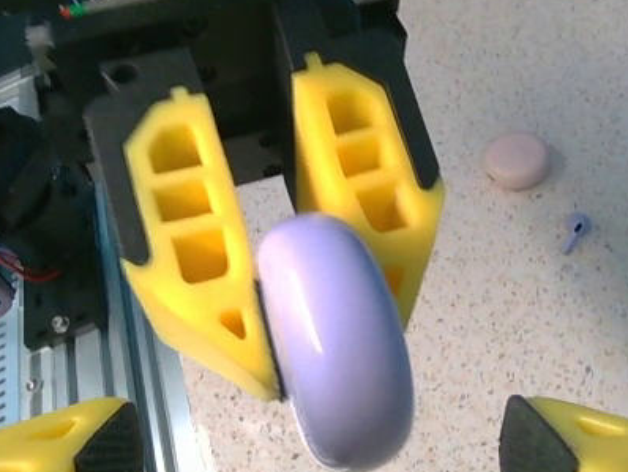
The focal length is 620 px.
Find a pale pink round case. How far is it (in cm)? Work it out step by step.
Location: (518, 161)
Opposite edges: (483, 161), (548, 161)
Apparent span = 548 - 483 = 65 px
Real span ≈ 4.7 cm
Distance = focal length · real span / apparent span = 620 · 4.7 / 65 = 44.8 cm
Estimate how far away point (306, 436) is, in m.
0.104
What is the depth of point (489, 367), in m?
0.399
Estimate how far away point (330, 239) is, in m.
0.107
